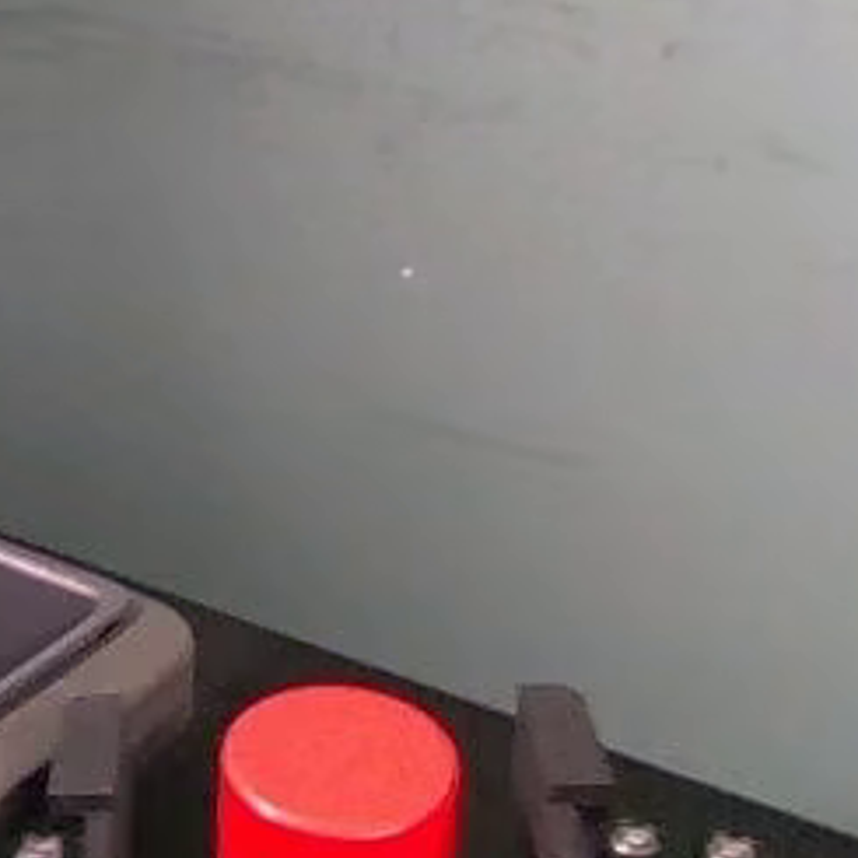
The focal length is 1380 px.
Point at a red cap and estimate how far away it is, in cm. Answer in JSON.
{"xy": [337, 779], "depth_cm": 15.9}
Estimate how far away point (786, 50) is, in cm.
63.1
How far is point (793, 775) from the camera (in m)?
0.72
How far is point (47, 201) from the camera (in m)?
0.88
